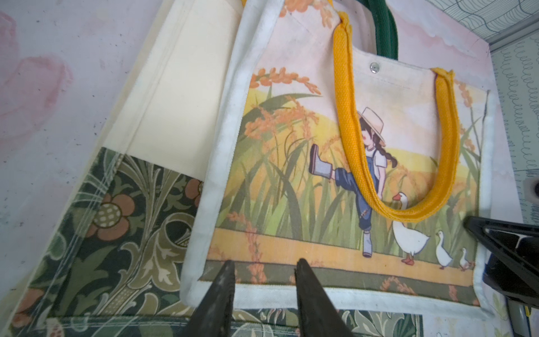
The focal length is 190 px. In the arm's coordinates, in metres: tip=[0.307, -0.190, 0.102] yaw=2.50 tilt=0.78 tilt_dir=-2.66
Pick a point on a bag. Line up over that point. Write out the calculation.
Bag: pixel (296, 183)
Going straight down, the gripper lands at: (238, 250)
Gap right in the picture ≈ 0.048 m
Gap up in the picture ≈ 0.048 m
Picture right, in the arm's axes = (cos(yaw), sin(yaw)) = (cos(2.50), sin(2.50)) = (-0.801, 0.598)
Picture up, in the arm's axes = (-sin(yaw), cos(yaw)) = (-0.598, -0.801)
Move = gap right × picture right + gap up × picture up = 0.048 × (-0.801, 0.598) + 0.048 × (-0.598, -0.801) = (-0.067, -0.010) m
Target = tip + move = (0.307, -0.190) + (-0.067, -0.010) = (0.240, -0.200) m
Distance to move = √((-0.067)² + (-0.010)²) = 0.068 m
Lined up to begin with (within 0.02 m)? 0.068 ≥ 0.02, so no
